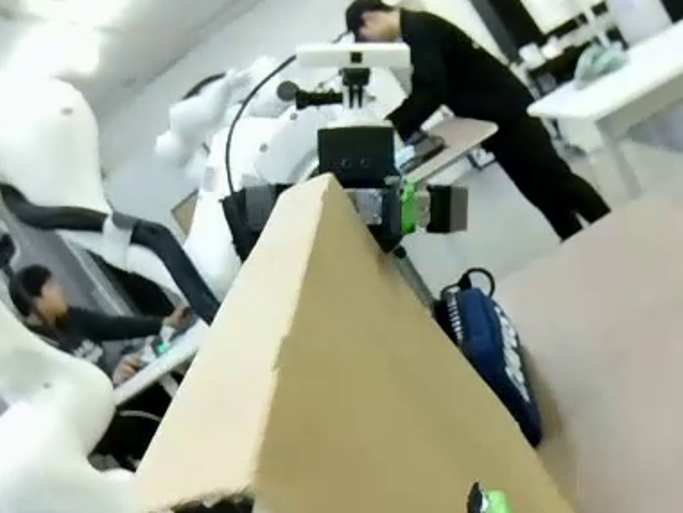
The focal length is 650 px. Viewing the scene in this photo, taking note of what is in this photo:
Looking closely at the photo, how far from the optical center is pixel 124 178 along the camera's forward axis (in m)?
6.007

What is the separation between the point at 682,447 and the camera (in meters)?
0.389

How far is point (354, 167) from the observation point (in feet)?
1.391

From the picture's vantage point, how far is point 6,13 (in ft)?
8.994

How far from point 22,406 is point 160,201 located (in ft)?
18.295

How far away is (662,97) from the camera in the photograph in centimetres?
136.4

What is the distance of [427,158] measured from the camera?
203.0 centimetres

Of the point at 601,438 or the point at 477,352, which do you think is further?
the point at 477,352

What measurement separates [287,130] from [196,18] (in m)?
5.041

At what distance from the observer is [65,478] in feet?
2.022

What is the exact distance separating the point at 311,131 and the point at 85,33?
12.485ft

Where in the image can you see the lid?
(330, 391)

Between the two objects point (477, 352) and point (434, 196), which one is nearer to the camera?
point (434, 196)

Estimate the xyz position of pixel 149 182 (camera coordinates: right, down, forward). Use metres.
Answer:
(-1.814, -0.729, 5.995)

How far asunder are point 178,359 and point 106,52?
3.000 metres

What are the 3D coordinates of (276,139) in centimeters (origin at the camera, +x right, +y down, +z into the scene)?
(-4.8, -8.8, 48.2)

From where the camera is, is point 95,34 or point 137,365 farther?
point 95,34

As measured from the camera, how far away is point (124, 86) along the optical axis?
5404 mm
